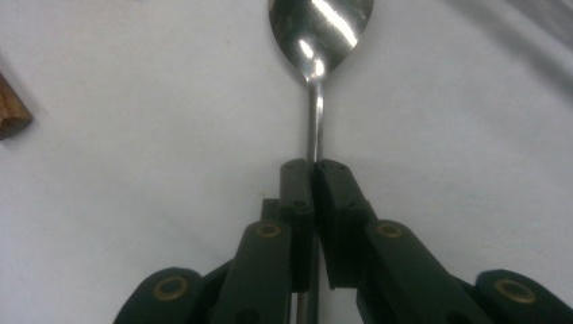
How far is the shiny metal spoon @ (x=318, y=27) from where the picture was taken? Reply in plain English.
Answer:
0.086 m, roughly.
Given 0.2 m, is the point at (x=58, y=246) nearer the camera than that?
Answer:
yes
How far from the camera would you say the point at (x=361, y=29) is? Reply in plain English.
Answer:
Depth: 0.087 m.
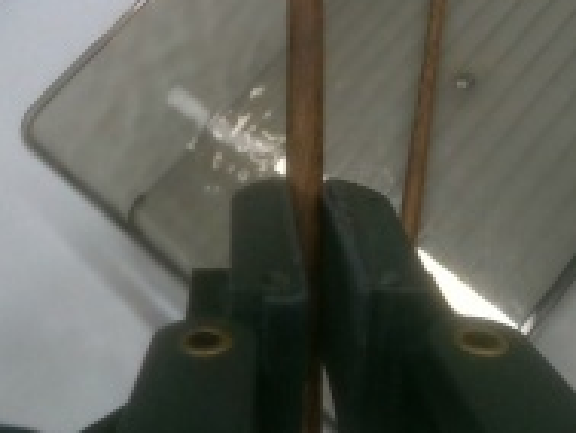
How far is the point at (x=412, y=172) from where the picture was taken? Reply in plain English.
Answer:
0.248 m, roughly.
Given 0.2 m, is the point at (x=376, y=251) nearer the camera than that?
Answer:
yes
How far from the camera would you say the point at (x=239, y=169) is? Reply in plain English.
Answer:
Depth: 0.268 m.
